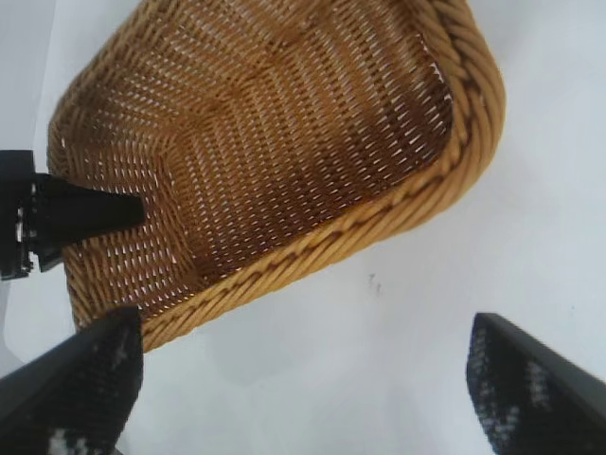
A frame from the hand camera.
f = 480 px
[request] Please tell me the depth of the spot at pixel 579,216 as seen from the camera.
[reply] around 26.0 cm
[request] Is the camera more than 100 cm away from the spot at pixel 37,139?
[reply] no
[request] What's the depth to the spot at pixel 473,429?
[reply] around 28.2 cm
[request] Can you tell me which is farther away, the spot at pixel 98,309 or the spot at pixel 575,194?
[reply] the spot at pixel 98,309
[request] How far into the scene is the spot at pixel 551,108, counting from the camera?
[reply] around 27.1 cm
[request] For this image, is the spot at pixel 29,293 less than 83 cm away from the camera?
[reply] yes
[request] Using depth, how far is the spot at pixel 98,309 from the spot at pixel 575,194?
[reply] around 29.3 cm
